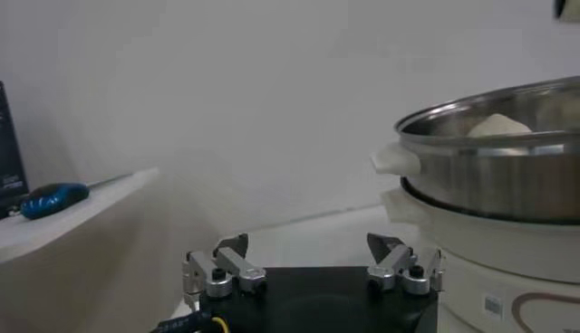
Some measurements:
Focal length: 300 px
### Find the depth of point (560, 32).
Around 23 inches

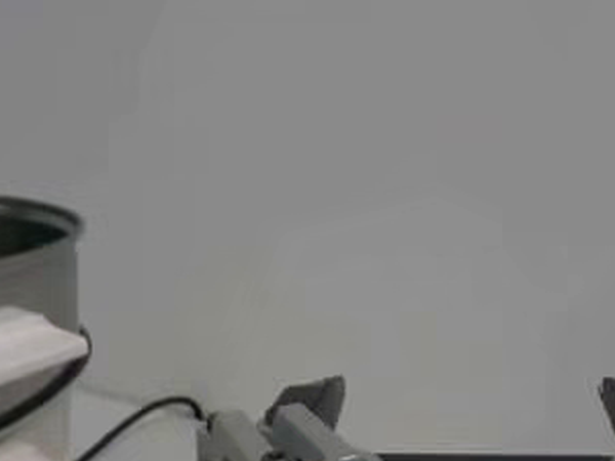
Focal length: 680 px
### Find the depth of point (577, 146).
Around 18 inches

